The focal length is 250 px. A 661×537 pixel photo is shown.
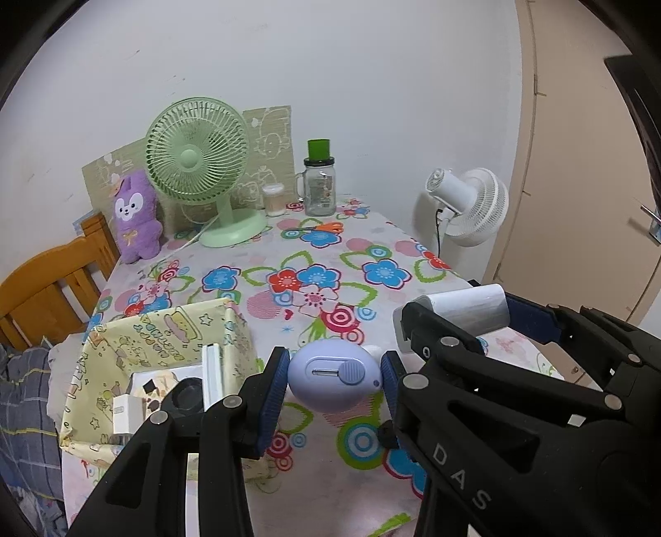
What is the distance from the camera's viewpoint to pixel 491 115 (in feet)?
2.383

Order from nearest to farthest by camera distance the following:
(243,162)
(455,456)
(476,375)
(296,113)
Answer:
(455,456)
(476,375)
(243,162)
(296,113)

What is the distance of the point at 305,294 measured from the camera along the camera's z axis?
0.379 metres

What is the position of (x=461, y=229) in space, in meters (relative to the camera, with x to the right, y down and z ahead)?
(0.414, -0.190, 0.730)

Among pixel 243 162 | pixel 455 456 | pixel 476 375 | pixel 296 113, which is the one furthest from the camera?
pixel 296 113

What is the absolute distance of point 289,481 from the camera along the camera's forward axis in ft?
0.603

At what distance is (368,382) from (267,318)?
0.261 metres

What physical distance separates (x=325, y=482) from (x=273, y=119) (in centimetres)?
72.1

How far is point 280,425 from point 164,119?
0.504m

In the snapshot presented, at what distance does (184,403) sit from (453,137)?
1.058 meters

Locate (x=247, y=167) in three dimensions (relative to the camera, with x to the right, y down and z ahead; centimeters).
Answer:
(-22.5, -32.1, 59.0)

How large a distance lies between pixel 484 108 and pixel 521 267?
31.36 inches

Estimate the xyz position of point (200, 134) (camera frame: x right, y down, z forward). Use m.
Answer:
(-0.225, -0.264, 0.330)

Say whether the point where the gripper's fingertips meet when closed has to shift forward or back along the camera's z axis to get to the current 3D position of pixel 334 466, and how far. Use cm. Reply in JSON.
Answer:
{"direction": "forward", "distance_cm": 6.5}

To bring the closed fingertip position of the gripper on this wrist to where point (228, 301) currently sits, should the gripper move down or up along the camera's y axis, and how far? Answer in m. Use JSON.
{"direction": "up", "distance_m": 0.023}

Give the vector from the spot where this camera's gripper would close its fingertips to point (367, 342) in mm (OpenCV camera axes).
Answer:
(43, 32, 181)

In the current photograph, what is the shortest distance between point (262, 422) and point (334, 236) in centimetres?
48.1

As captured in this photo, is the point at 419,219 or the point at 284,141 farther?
the point at 419,219

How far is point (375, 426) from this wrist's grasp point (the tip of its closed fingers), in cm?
14.8

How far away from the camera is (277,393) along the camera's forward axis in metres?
0.090

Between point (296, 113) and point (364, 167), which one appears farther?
point (364, 167)

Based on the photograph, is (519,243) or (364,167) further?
(519,243)

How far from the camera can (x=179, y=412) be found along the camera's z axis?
0.201m

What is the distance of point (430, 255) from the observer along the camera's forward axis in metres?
0.464

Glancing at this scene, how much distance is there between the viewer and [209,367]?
0.741 feet

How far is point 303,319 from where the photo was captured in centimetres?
34.4

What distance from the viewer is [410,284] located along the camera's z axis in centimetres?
39.8
